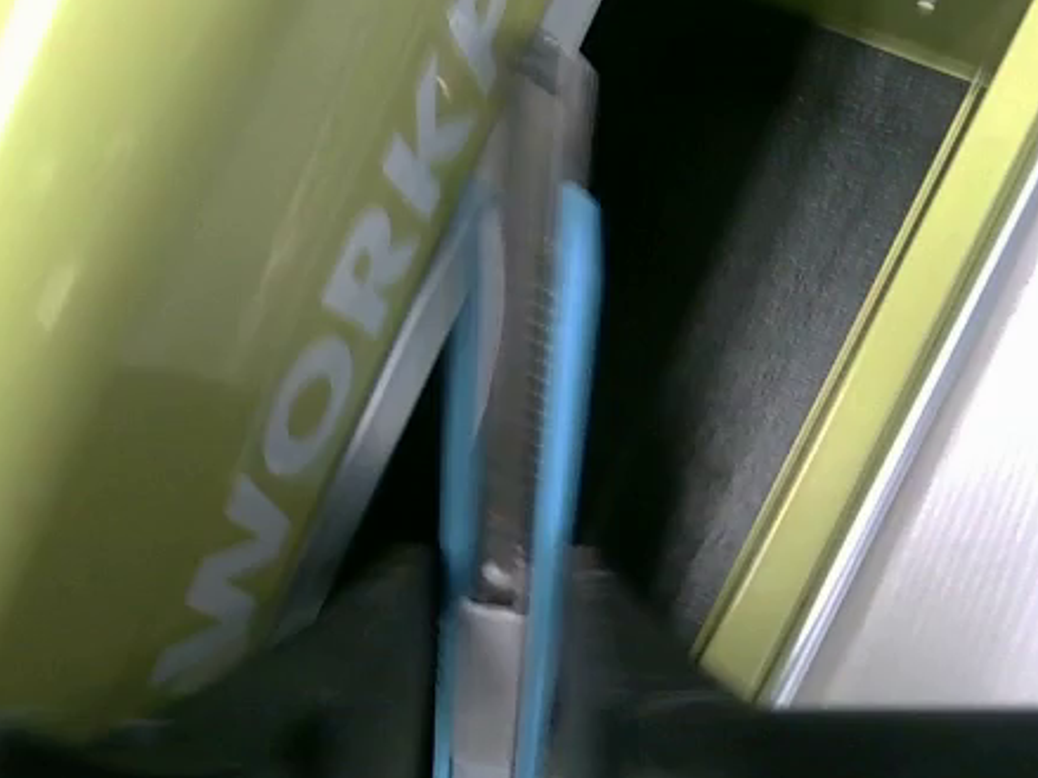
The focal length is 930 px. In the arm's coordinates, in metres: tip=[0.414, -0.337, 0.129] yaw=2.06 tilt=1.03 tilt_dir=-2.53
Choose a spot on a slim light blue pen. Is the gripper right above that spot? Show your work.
Slim light blue pen: at (509, 502)
Where the gripper would land: (492, 567)
Gap right in the picture ≈ 0.006 m
Gap up in the picture ≈ 0.009 m
Picture right, in the arm's axes = (cos(yaw), sin(yaw)) = (cos(2.06), sin(2.06)) = (-0.470, 0.883)
Picture up, in the arm's axes = (-sin(yaw), cos(yaw)) = (-0.883, -0.470)
Move = gap right * picture right + gap up * picture up = 0.006 * (-0.470, 0.883) + 0.009 * (-0.883, -0.470) = (-0.011, 0.001) m
New position = tip + move = (0.414, -0.337) + (-0.011, 0.001) = (0.403, -0.336) m
Length of the move = sqrt((-0.011)^2 + 0.001^2) = 0.011 m
Lined up (within 0.02 m)? 0.011 < 0.02, so yes
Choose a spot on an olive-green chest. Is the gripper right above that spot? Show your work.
Olive-green chest: at (72, 242)
Where the gripper would land: (492, 567)
Gap right in the picture ≈ -0.012 m
Gap up in the picture ≈ 0.024 m
Picture right, in the arm's axes = (cos(yaw), sin(yaw)) = (cos(2.06), sin(2.06)) = (-0.470, 0.883)
Picture up, in the arm's axes = (-sin(yaw), cos(yaw)) = (-0.883, -0.470)
Move = gap right * picture right + gap up * picture up = -0.012 * (-0.470, 0.883) + 0.024 * (-0.883, -0.470) = (-0.016, -0.022) m
New position = tip + move = (0.414, -0.337) + (-0.016, -0.022) = (0.398, -0.359) m
Length of the move = sqrt((-0.016)^2 + (-0.022)^2) = 0.027 m
Lined up (within 0.02 m)? 0.027 >= 0.02, so no
